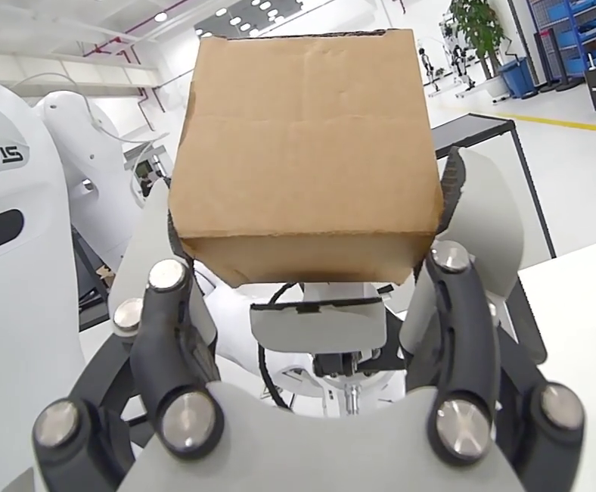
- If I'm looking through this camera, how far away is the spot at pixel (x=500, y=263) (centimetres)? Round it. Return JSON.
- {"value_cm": 8}
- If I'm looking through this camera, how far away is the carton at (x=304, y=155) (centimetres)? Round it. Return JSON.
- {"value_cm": 10}
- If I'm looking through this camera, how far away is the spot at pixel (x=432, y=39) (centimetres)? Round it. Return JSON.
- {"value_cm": 586}
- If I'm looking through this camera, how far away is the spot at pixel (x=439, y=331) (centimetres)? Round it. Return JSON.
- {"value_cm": 8}
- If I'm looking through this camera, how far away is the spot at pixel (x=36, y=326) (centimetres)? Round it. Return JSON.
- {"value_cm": 32}
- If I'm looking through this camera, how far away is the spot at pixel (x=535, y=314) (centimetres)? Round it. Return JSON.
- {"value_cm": 60}
